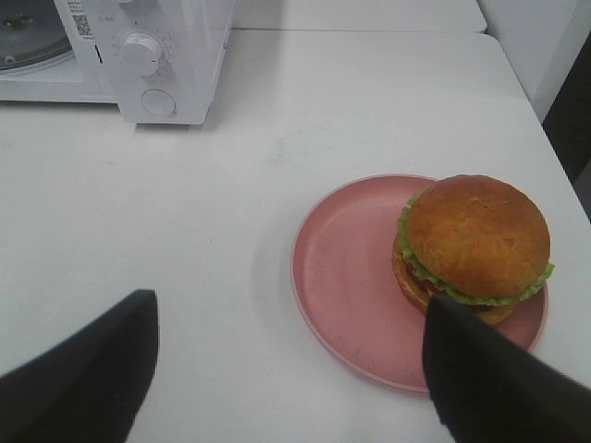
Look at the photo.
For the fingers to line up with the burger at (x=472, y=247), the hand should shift 12.2 centimetres right.
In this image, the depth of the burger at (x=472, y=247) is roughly 31.3 centimetres.
